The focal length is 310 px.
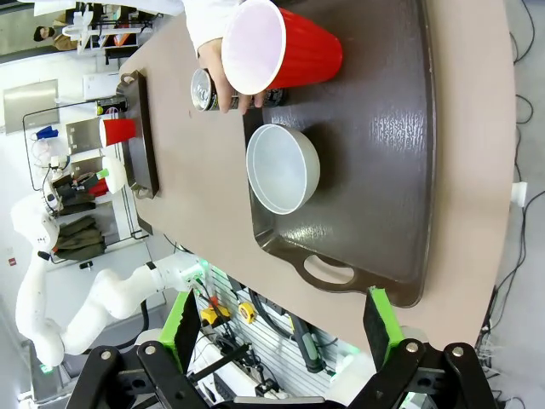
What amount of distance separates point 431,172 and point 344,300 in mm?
229

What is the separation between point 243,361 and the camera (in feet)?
3.457

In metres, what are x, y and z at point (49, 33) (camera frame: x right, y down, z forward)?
(-2.912, -2.281, 2.704)

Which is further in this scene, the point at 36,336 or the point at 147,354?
the point at 36,336

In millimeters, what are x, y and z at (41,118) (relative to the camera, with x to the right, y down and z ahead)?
(-3080, -1210, 3082)

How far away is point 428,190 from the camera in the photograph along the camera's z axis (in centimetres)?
28.7

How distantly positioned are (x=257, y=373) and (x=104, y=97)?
13.280 feet

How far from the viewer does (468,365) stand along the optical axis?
7.6 centimetres

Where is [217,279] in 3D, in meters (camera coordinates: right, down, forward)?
(-0.209, 0.239, 1.061)

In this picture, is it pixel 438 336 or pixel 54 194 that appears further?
pixel 54 194

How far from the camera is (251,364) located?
3.330ft

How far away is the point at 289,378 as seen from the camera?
35.99 inches

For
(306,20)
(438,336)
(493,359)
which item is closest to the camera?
(306,20)

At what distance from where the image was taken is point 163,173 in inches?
31.91

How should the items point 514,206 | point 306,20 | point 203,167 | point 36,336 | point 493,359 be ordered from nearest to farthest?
point 306,20
point 203,167
point 36,336
point 514,206
point 493,359

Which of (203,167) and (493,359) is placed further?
(493,359)

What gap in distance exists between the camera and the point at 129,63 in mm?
877

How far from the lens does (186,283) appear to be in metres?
1.096

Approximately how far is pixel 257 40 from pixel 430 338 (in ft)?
1.324

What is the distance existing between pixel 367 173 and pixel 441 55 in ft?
0.509

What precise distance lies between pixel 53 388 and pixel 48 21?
184.35 inches

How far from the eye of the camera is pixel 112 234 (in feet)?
13.921

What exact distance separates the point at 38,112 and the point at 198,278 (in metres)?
3.761
